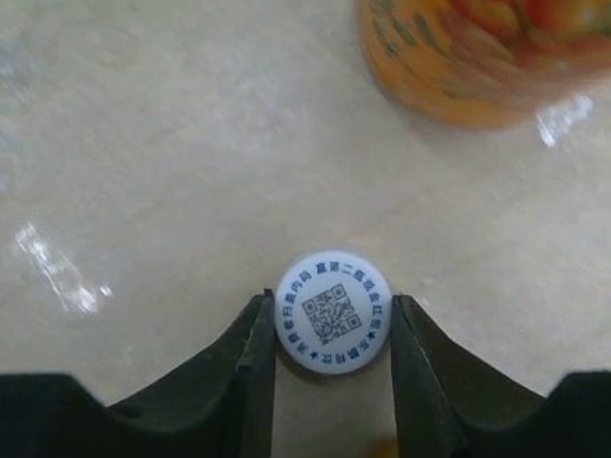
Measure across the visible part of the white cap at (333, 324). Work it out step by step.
Real size ≈ 2.8 cm
Endpoints: (333, 249), (333, 373)
Size in pixels = 373 − 249 = 124 px
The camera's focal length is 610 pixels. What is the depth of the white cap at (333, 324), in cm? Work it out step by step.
Depth = focal length × real size / size in pixels = 610 × 2.8 / 124 = 13.8 cm
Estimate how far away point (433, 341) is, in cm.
10.7
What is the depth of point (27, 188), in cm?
15.8
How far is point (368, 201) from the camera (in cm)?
16.0
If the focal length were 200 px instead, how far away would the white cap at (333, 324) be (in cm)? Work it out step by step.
Depth = focal length × real size / size in pixels = 200 × 2.8 / 124 = 4.5 cm
